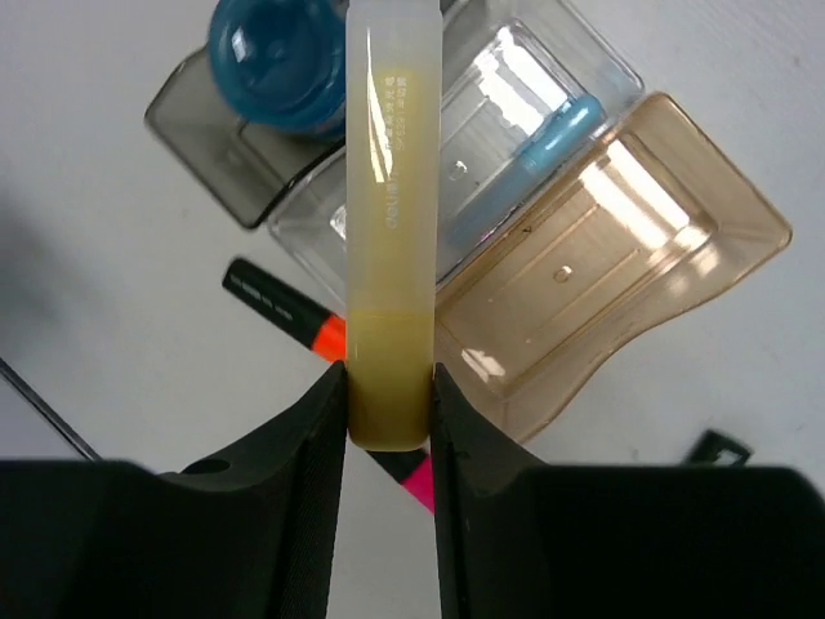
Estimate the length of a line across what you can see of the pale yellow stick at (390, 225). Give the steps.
Real size ≈ 2.3 cm
Endpoints: (346, 225), (435, 225)
Apparent size = 435 - 346 = 89 px
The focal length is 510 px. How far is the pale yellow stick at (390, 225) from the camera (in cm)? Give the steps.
Depth = focal length · real size / apparent size = 510 · 2.3 / 89 = 13.2 cm
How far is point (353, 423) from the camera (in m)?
0.134
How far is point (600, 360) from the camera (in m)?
0.244
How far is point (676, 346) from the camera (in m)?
0.273
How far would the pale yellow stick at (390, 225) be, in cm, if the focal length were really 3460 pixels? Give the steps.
Depth = focal length · real size / apparent size = 3460 · 2.3 / 89 = 89.4 cm
